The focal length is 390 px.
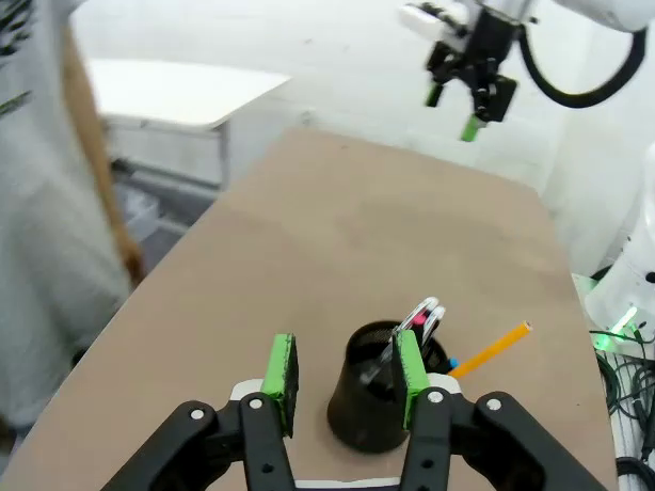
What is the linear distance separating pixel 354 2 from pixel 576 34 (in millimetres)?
967

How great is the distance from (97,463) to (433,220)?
0.579m

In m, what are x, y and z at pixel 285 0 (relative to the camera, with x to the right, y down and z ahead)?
(-0.192, -1.100, 1.488)

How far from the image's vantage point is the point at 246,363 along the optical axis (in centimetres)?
36.9

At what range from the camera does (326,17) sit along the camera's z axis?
4.912 ft

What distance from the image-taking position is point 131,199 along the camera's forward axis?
1888 mm

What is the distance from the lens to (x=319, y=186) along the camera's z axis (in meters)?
0.664

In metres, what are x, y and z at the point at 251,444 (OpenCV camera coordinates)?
(-0.019, 0.049, 0.085)

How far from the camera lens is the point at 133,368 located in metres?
0.339

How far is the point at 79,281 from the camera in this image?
417 millimetres

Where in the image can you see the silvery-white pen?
(404, 330)

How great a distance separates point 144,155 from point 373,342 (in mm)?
2376

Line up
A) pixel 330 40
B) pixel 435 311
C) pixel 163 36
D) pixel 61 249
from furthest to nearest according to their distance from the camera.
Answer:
pixel 163 36 → pixel 330 40 → pixel 61 249 → pixel 435 311

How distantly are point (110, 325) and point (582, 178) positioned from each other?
6.336 ft

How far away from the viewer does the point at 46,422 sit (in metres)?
0.268

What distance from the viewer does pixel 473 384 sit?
1.250 ft

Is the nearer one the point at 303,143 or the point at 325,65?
the point at 303,143
